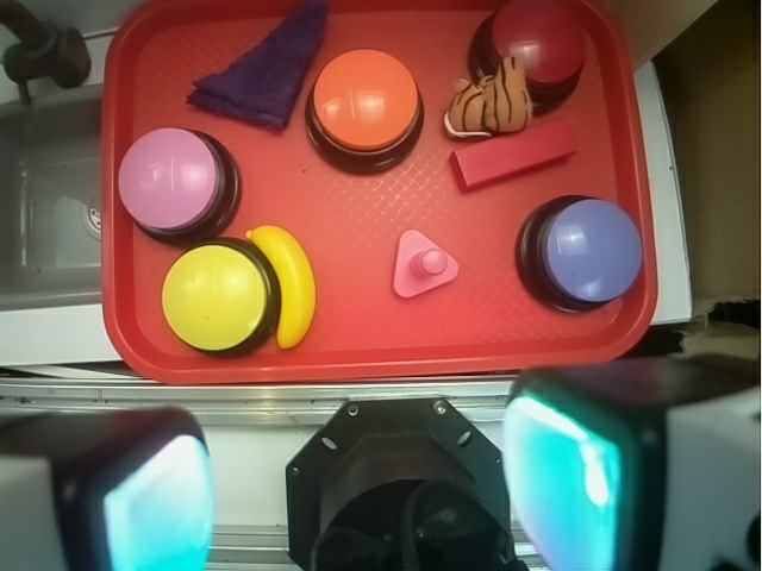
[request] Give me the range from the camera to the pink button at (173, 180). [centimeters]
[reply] approximately 26.0 centimeters
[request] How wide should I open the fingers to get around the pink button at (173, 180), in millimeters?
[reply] approximately 74 millimeters
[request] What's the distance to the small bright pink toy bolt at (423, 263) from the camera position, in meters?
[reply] approximately 0.240 meters
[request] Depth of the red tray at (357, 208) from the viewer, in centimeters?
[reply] approximately 29.4 centimeters
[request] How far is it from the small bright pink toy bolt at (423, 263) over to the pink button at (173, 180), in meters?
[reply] approximately 0.176 meters
